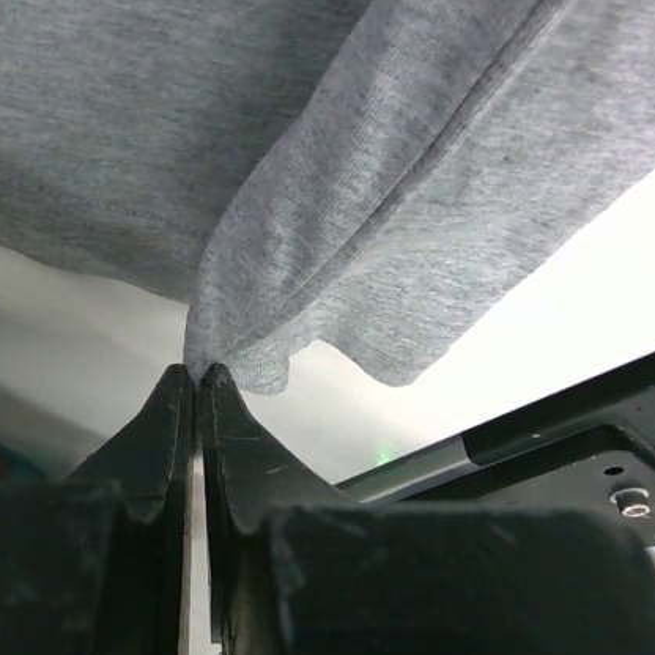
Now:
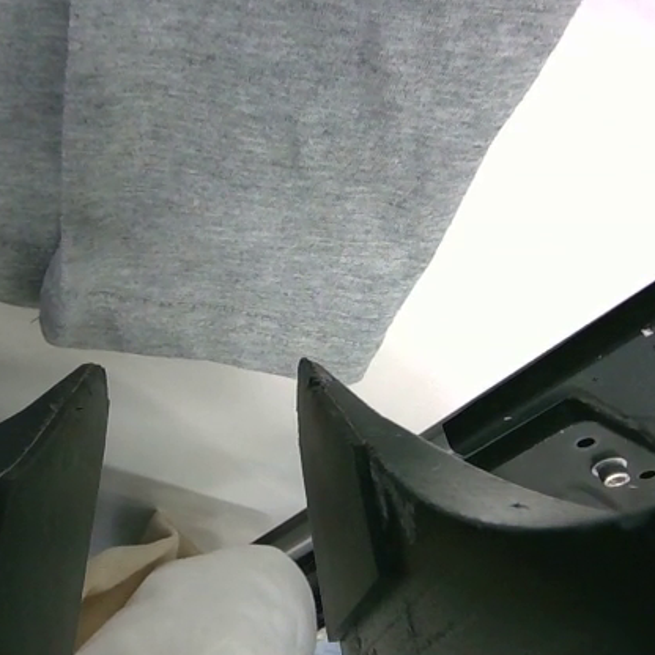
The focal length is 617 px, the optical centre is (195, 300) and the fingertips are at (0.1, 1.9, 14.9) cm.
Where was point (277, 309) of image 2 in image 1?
[355, 298]
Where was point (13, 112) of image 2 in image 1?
[80, 29]
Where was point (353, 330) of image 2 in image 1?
[429, 335]
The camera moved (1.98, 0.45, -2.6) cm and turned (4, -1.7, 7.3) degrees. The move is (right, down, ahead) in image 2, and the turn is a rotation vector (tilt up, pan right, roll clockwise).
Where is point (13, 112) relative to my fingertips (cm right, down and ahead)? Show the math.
Same point in image 1: (80, 29)
Lens distortion: small
With the camera's turn undone = (80, 29) rotated by (-4, 1.7, -7.3) degrees = (72, 95)
Shift in x = 72 − 13 = 59 px
Pixels from centre = 72 − 195 = -123 px
Depth = (focal length × move right − pixels from centre × move ahead) ÷ shift = (617 × 1.98 − (-123) × (-2.6)) ÷ 59 = (1221.66 − 319.8) ÷ 59 = 901.86 ÷ 59 = 15.3 cm
Right of the camera = (x − centre x) × depth ÷ focal length = (13 − 195) × 15.3 ÷ 617 = -4.5 cm
Down from the camera = (y − centre y) × depth ÷ focal length = (112 − 300) × 15.3 ÷ 617 = -4.7 cm
From the fingertips = (right, down, depth) − fingertips = (-4.5, -4.7, 15.3) − (0.1, 1.9, 14.9) = (-4.6, -6.6, 0.4) cm
Would closing now pinch that exact spot? no
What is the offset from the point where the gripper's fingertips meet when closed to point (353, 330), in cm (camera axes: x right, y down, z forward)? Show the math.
Same point in image 1: (429, 335)
Lens distortion: small
With the camera's turn undone = (429, 335) rotated by (-4, 1.7, -7.3) degrees = (457, 347)
Shift in x = 457 − 353 = 104 px
Pixels from centre = 457 − 195 = 262 px
Depth = (focal length × move right − pixels from centre × move ahead) ÷ shift = (617 × 1.98 − 262 × (-2.6)) ÷ 104 = (1221.66 − (-681.2)) ÷ 104 = 1902.86 ÷ 104 = 18.3 cm
Right of the camera = (x − centre x) × depth ÷ focal length = (353 − 195) × 18.3 ÷ 617 = 4.7 cm
Down from the camera = (y − centre y) × depth ÷ focal length = (330 − 300) × 18.3 ÷ 617 = 0.9 cm
From the fingertips = (right, down, depth) − fingertips = (4.7, 0.9, 18.3) − (0.1, 1.9, 14.9) = (4.6, -1.0, 3.4) cm
Would closing now pinch that exact spot? no
